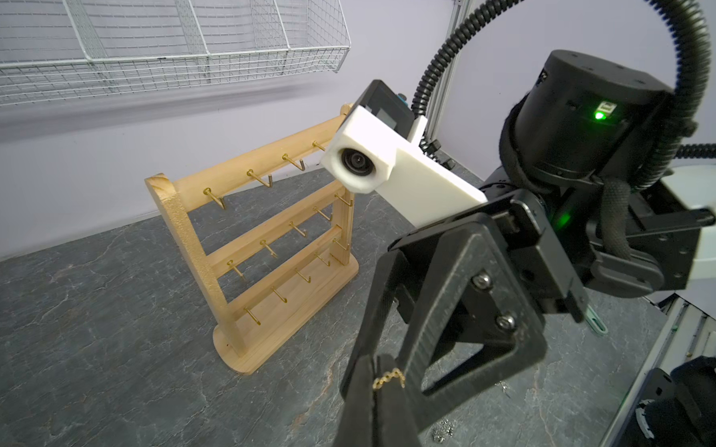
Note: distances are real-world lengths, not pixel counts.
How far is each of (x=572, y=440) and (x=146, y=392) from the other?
0.568 m

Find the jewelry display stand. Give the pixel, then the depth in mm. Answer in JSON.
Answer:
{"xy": [192, 249], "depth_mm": 250}

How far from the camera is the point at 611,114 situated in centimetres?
12.9

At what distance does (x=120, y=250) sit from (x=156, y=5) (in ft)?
1.262

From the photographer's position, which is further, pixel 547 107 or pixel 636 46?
pixel 636 46

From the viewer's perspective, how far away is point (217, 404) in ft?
1.176

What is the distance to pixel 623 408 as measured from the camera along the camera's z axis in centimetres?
38.6

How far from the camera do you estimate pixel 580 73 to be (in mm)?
126

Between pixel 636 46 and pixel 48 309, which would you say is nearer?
pixel 48 309

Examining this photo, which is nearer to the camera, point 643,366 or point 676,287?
point 676,287

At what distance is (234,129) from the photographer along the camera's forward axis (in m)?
0.592

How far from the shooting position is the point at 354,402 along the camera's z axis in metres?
0.073

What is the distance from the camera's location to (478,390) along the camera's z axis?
0.110 meters

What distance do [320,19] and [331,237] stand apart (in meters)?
0.404

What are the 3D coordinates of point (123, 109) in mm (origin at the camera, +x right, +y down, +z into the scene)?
(-402, -184, 478)

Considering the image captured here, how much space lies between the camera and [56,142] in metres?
0.455

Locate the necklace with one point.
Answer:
(390,374)

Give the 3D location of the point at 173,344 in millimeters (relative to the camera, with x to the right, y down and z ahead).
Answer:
(-265, 164, 403)
